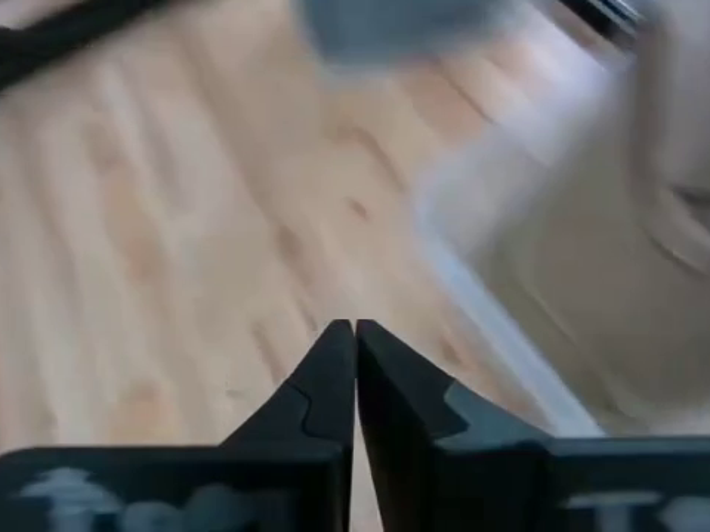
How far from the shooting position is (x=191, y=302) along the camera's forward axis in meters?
0.40

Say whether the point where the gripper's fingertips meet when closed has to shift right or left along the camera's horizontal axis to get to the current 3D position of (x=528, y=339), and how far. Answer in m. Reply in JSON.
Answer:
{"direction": "right", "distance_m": 0.123}

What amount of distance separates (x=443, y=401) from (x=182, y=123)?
1.585ft

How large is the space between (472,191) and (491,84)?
11.6 cm

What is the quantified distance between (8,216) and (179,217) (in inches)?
7.63

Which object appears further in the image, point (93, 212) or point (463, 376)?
point (93, 212)

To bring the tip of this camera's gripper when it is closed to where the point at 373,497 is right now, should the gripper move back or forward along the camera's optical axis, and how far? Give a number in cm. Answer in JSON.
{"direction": "forward", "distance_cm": 22.0}

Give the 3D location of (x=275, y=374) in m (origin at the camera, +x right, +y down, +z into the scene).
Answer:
(-0.061, 0.084, 0.368)

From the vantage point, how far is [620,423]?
33.0 cm

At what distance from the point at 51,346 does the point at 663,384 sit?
476 mm

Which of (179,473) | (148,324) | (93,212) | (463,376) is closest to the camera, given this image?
(179,473)

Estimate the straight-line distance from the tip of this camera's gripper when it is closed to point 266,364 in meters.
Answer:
0.28

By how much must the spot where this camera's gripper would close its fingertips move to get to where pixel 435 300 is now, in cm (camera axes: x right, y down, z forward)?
(6.0, 0.8, 26.8)

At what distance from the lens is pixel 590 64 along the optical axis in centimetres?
44.9

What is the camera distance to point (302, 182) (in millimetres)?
435

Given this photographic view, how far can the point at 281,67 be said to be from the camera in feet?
1.63

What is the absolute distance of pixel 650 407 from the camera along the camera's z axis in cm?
33.2

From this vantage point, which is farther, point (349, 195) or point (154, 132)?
point (154, 132)

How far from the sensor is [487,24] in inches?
18.70

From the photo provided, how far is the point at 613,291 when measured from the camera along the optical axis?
0.37 meters

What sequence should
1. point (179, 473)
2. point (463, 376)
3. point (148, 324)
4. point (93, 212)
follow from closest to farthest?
1. point (179, 473)
2. point (463, 376)
3. point (148, 324)
4. point (93, 212)

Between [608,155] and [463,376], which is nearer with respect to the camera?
[463,376]

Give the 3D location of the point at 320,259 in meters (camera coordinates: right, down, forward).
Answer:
(-0.030, -0.005, 0.403)

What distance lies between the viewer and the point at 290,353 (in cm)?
37.4

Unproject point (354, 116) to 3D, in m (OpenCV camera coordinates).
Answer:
(-0.001, -0.142, 0.458)

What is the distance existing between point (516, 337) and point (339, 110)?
0.862ft

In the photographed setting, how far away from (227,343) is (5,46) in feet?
1.44
